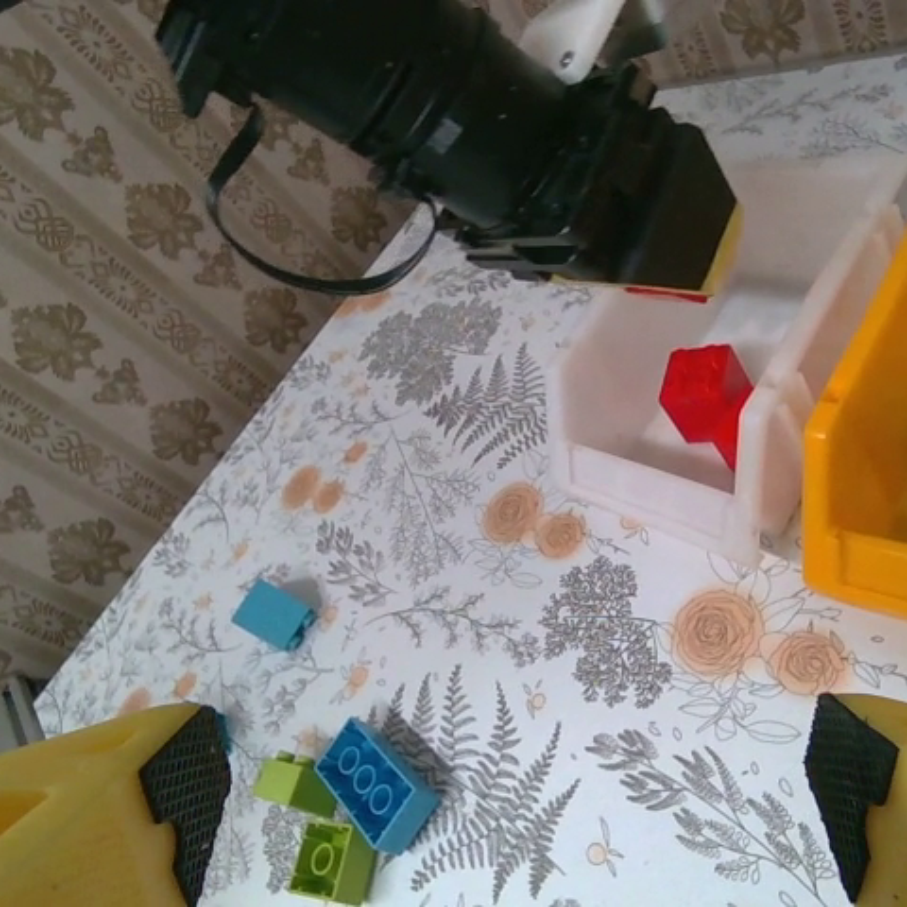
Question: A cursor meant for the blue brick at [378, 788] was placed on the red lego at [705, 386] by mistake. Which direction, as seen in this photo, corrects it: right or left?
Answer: left

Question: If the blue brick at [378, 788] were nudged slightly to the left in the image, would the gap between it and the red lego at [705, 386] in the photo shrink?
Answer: no

